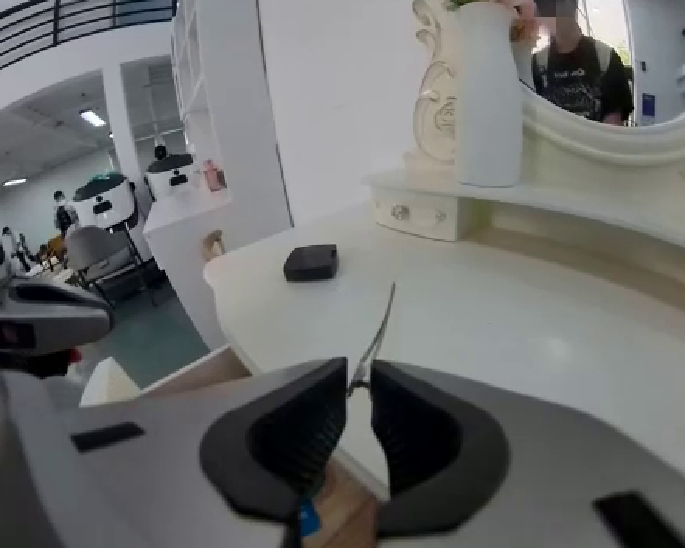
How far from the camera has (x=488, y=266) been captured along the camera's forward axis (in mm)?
267

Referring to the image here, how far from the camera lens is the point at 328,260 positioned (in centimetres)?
29.7

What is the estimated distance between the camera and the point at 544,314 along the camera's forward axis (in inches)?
7.26

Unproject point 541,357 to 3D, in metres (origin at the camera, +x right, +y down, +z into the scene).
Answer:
(0.160, 0.073, 0.150)

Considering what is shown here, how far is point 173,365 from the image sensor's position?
117.8 cm

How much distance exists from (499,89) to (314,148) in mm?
626

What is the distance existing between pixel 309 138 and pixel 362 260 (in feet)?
1.95

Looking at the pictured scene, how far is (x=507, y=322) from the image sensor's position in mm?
190

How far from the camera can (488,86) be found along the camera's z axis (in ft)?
0.65

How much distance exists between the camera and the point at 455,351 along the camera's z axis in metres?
0.18

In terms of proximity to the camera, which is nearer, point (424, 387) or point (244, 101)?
point (424, 387)

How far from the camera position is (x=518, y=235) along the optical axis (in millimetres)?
318

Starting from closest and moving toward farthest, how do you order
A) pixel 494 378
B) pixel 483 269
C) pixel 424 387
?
pixel 424 387, pixel 494 378, pixel 483 269

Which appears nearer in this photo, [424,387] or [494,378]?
[424,387]

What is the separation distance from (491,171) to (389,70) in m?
0.34

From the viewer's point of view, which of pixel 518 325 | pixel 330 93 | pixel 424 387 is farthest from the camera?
pixel 330 93

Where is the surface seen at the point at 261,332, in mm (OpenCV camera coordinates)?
(-83, 61, 236)

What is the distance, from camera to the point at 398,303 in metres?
0.24

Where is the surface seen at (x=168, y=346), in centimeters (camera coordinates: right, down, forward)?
(-109.9, 47.6, 130.3)

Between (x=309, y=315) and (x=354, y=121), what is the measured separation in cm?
51.9

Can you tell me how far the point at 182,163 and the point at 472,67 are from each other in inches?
97.09

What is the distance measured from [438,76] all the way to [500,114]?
175mm

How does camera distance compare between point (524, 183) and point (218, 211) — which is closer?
point (524, 183)
